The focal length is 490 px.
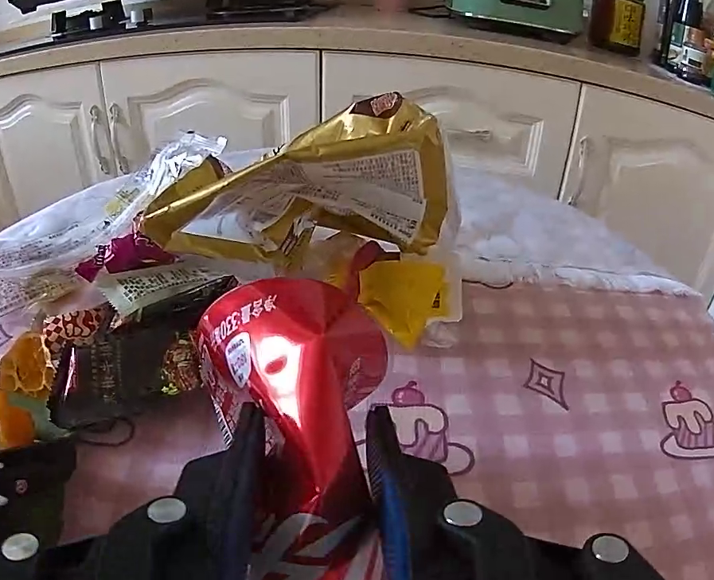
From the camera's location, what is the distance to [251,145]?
804mm

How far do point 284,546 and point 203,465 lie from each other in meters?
0.02

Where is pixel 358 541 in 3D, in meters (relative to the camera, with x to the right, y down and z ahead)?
(0.001, 0.052, 0.092)

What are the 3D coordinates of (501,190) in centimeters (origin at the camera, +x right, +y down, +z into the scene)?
(12.4, -8.4, 40.0)

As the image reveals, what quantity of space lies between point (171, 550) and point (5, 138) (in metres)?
1.13

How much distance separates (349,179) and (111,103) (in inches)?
30.89

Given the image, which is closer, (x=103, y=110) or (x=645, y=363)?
(x=645, y=363)

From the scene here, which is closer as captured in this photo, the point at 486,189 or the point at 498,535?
the point at 498,535

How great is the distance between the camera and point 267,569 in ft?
0.28

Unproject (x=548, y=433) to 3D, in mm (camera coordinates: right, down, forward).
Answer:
(88, 64, 206)

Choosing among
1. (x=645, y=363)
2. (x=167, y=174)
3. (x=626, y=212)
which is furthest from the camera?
(x=626, y=212)

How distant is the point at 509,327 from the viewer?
26.3 cm

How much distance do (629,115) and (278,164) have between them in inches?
28.18

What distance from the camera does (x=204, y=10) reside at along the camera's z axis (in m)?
0.94

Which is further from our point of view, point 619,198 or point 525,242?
point 619,198

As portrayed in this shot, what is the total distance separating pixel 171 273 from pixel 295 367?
0.18 m

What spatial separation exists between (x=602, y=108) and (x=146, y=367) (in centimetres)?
75.0

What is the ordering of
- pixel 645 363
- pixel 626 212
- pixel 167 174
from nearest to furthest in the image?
pixel 645 363
pixel 167 174
pixel 626 212

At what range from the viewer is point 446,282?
0.742 ft

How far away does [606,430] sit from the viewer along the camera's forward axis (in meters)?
0.21

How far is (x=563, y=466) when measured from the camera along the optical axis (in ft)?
0.62

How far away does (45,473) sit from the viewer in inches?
5.50

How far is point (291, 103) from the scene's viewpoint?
75.0cm
